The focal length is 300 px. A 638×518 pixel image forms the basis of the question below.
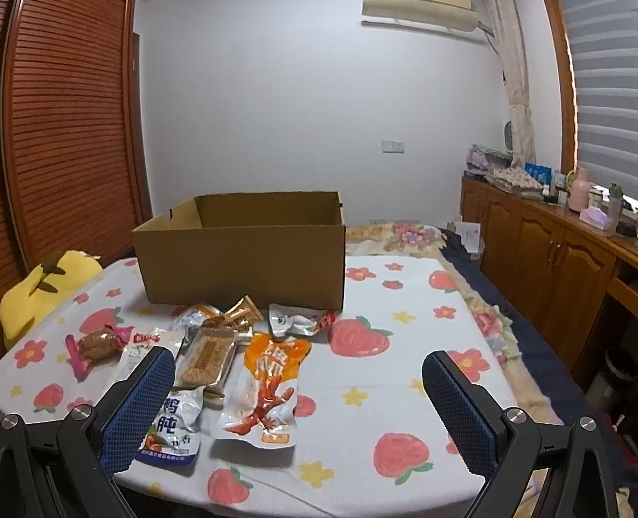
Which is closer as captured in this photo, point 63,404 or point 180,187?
point 63,404

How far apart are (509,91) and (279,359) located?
228.6cm

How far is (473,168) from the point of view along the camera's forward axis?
198.3 centimetres

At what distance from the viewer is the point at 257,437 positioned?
20.4 centimetres

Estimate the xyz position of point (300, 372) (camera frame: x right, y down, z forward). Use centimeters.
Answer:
(-1.8, 12.1, 30.0)

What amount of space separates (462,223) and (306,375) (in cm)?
207.9

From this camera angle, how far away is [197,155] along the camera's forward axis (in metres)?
2.079

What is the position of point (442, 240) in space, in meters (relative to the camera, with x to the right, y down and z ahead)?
(0.617, -0.095, 1.399)

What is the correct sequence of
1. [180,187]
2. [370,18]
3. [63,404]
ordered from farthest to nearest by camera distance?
[180,187], [370,18], [63,404]

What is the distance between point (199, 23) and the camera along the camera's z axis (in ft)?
5.366

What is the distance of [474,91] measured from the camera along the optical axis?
73.08 inches

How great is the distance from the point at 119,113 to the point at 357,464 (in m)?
1.472

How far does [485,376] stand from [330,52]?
222.0cm

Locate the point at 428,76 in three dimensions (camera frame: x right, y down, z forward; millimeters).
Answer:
(852, -1380, 1836)

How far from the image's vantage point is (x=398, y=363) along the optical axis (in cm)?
30.9

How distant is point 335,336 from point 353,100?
2.024 meters

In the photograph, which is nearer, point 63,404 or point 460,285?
point 63,404

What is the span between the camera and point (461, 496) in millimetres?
156

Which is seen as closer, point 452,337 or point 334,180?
point 452,337

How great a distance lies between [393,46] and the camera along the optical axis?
5.753 ft

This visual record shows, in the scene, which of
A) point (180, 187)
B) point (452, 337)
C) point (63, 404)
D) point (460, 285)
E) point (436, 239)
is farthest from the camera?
point (180, 187)

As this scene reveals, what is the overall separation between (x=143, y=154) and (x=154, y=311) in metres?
2.192

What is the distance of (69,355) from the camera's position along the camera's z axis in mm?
282
